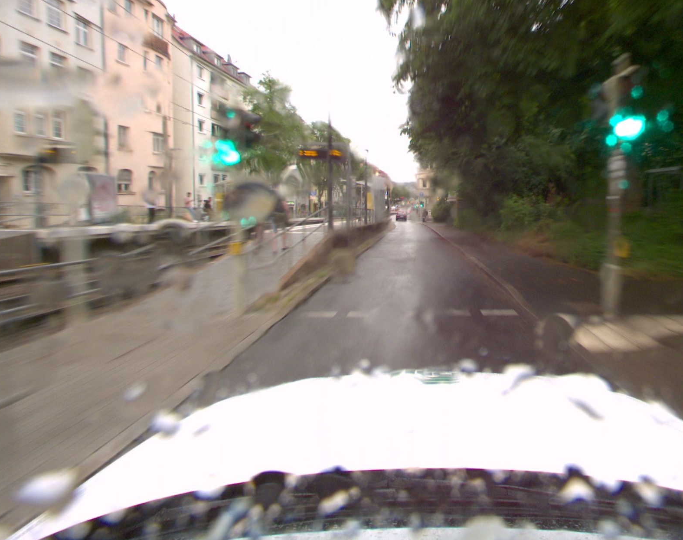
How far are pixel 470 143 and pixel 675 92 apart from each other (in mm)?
5518

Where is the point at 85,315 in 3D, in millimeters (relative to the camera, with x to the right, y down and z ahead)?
(-3959, 651, 7750)

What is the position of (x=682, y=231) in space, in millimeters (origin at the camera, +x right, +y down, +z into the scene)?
(7233, -732, 7774)

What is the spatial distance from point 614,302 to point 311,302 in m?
4.86

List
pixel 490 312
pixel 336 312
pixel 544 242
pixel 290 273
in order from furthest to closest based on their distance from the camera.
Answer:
pixel 544 242
pixel 290 273
pixel 336 312
pixel 490 312

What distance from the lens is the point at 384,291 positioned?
27.2 ft

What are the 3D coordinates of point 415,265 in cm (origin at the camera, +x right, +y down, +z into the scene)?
(222, -14, 1218)

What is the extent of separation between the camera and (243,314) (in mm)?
6783

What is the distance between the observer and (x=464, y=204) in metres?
41.9

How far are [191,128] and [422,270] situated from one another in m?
39.5

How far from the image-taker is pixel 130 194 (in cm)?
3632

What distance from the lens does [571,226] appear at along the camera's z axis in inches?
494

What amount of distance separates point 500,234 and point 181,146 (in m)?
35.7

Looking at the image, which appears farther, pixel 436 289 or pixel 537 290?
pixel 436 289

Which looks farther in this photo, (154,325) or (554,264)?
(554,264)

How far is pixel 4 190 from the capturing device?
27.1 m

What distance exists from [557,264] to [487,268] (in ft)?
6.27

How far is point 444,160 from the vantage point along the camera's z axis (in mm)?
20826

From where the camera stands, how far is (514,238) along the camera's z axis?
16.2 m

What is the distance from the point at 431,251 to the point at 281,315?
10550mm

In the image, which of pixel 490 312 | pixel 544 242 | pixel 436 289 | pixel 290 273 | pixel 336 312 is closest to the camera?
pixel 490 312

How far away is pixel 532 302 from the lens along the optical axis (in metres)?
6.80

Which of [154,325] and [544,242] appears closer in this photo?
[154,325]
